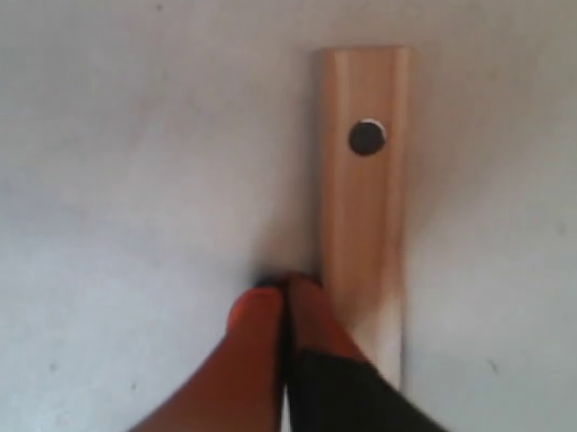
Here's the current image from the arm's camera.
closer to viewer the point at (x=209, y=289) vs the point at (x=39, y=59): point at (x=39, y=59)
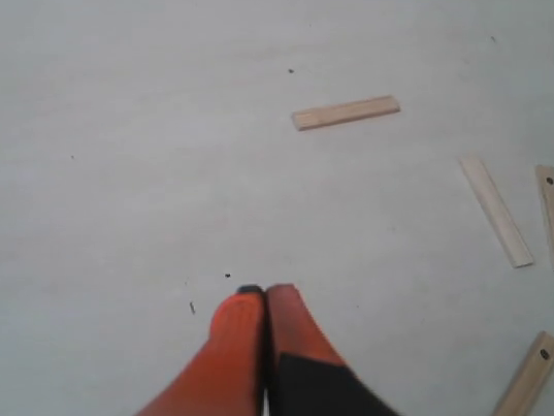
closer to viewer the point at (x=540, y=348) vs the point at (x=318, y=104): point at (x=540, y=348)
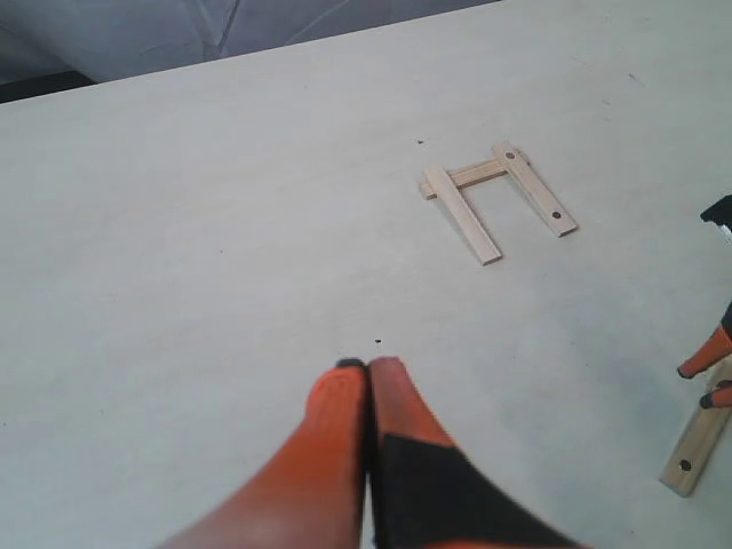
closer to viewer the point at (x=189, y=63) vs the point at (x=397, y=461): point at (x=397, y=461)
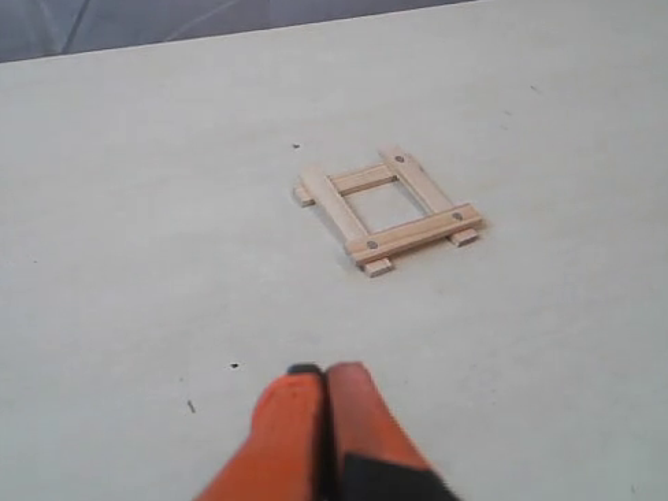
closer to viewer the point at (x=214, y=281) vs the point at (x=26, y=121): point at (x=214, y=281)
